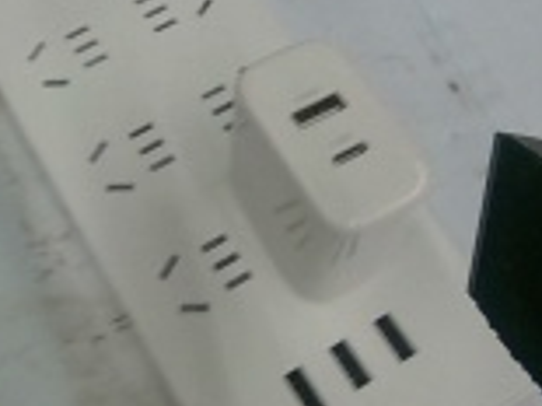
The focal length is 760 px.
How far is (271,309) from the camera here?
0.206 metres

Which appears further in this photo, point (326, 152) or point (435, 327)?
point (435, 327)

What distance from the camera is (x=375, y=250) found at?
0.195 metres

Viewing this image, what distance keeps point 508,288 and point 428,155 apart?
14.9 centimetres

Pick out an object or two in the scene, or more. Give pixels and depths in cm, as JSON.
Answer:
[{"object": "charger", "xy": [326, 176], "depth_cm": 18.1}, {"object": "strip", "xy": [197, 211], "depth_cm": 21.6}]

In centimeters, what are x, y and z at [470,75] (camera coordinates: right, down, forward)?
(6.7, -4.4, 27.8)

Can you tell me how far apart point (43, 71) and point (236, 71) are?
0.197 ft

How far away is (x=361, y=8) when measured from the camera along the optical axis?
0.287 meters

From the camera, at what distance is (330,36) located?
28.1 centimetres

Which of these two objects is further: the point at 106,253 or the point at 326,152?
the point at 106,253

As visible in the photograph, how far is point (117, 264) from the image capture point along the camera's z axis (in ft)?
0.682

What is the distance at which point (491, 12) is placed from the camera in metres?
0.290

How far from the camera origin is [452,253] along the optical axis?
21.7 cm

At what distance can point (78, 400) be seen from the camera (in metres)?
0.220

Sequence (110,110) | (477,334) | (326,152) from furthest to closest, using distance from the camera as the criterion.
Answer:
(110,110) > (477,334) > (326,152)

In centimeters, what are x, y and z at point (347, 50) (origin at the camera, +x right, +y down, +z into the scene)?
(2.6, -5.4, 27.9)

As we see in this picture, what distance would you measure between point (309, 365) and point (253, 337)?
0.053 ft
